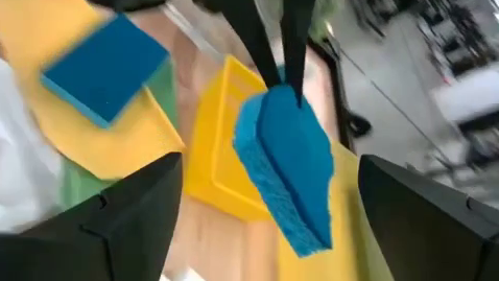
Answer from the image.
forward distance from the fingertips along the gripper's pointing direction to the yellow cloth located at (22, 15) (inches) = 7.1
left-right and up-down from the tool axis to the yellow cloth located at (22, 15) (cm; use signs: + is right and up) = -18.3, 3.1
